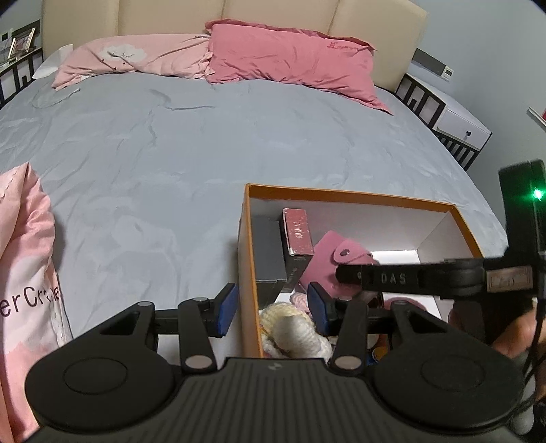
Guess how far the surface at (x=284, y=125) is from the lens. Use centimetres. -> 56.1 cm.
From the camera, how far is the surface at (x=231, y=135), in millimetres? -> 490 mm.
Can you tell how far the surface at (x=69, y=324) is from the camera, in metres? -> 0.206 m.
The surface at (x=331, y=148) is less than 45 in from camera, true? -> Yes.
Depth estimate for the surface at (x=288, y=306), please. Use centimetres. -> 22.4 cm.
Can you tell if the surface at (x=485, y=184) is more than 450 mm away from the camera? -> Yes.
